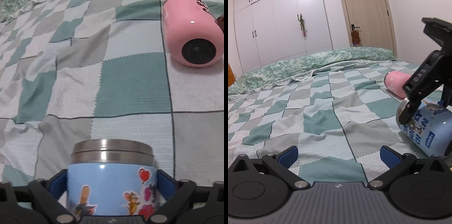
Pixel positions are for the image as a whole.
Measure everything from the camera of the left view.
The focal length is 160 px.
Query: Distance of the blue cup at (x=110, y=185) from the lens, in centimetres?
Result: Depth: 9.4 cm.
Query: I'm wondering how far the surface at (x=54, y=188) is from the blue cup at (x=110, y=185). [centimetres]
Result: That's roughly 4.2 cm.
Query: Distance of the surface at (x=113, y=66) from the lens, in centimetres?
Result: I'd say 24.5 cm.
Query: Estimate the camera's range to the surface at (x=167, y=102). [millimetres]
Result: The camera is 187 mm from the surface at (x=167, y=102).
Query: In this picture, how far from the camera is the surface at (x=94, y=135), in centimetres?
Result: The camera is 20.2 cm from the surface at (x=94, y=135).
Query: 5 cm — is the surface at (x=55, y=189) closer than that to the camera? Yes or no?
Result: no
